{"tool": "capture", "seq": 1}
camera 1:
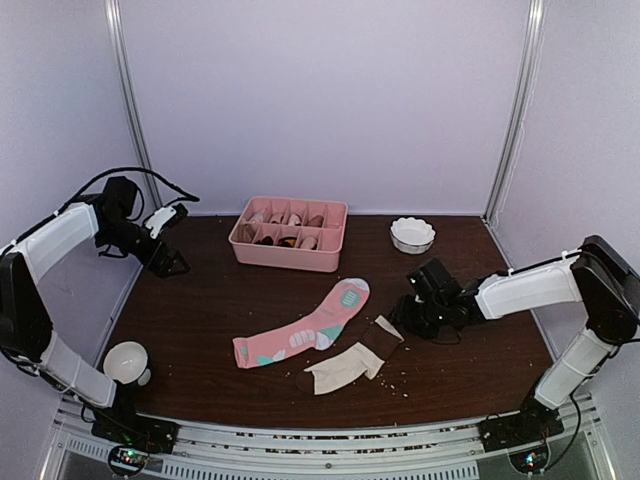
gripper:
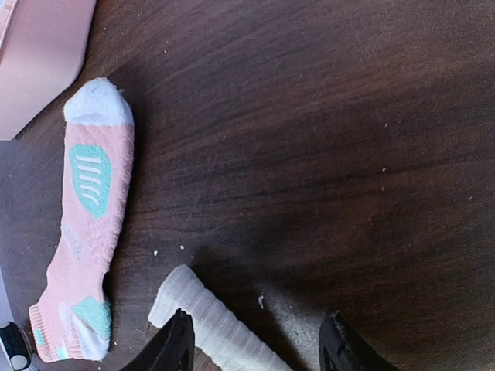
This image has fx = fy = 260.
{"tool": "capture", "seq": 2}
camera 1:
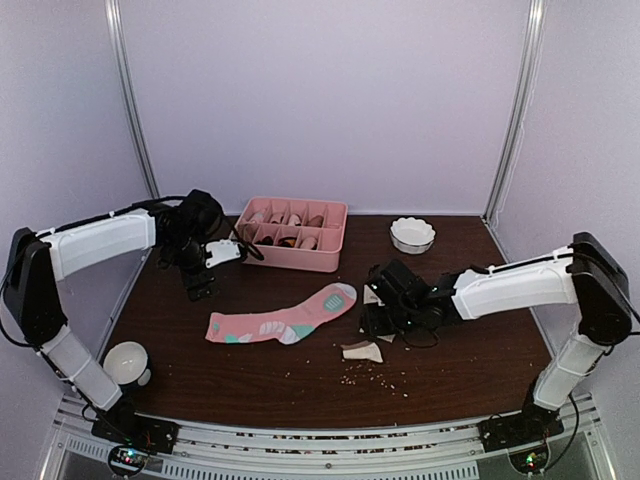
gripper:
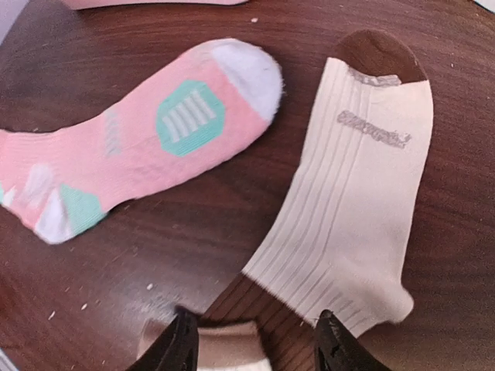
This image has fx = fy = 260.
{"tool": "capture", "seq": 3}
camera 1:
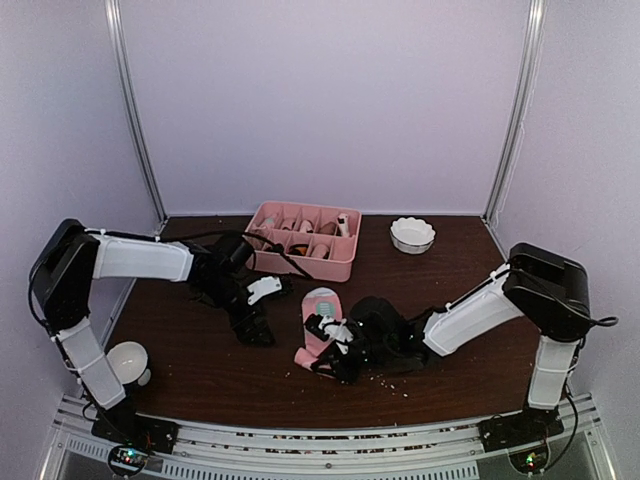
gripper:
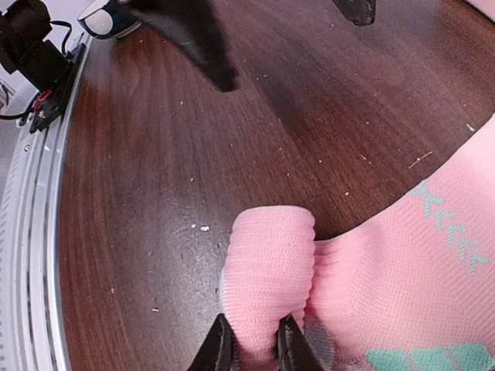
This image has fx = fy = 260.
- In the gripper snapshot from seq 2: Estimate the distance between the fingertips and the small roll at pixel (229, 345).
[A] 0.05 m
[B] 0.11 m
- [A] 0.05 m
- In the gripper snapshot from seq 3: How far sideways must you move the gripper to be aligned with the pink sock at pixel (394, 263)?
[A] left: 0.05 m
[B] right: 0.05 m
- [B] right: 0.05 m
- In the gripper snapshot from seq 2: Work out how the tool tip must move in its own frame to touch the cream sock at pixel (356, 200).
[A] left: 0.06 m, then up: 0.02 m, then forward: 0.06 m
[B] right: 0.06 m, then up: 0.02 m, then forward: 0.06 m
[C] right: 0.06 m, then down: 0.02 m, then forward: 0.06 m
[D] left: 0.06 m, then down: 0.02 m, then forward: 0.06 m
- [B] right: 0.06 m, then up: 0.02 m, then forward: 0.06 m
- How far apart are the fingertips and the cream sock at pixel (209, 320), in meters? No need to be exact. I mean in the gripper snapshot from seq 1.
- 0.02 m
